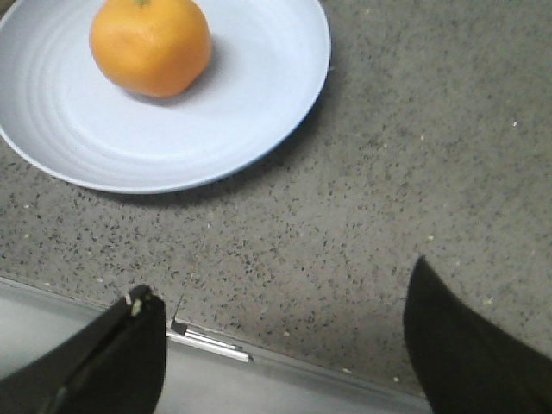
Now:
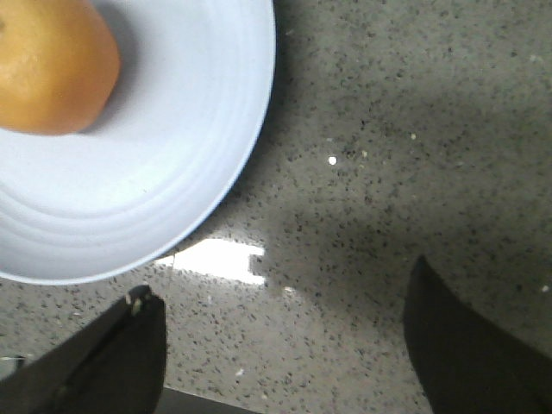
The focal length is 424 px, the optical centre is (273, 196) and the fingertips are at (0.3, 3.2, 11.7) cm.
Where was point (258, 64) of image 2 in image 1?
[311, 75]
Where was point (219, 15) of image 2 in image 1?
[283, 47]
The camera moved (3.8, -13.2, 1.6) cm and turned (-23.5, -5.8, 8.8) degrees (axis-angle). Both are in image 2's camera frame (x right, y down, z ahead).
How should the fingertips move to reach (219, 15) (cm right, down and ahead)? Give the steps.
Same point in image 1: (283, 47)
Lens distortion: small
Without the rotation = (283, 47) rotated by (23.5, 5.8, -8.8) degrees = (290, -202)
Shift in y = -202 - 15 = -217 px
Pixels from centre = -202 - 196 = -398 px
Depth = (focal length × move down - pixels from centre × move ahead) / shift = (424 × (-13.2) - (-398) × 1.6) / (-217) = (-5596.8 - (-636.8)) / (-217) = -4960 / (-217) = 22.9 cm
Right of the camera = (x - centre x) × depth / focal length = (219 - 273) × 22.9 / 424 = -2.9 cm
Down from the camera = (y - centre y) × depth / focal length = (15 - 196) × 22.9 / 424 = -9.8 cm
From the fingertips = (right, down, depth) - fingertips = (-2.9, -9.8, 22.9) - (0.3, 3.2, 11.7) = (-3.2, -13.0, 11.2) cm
Is that point where the fingertips would close? no
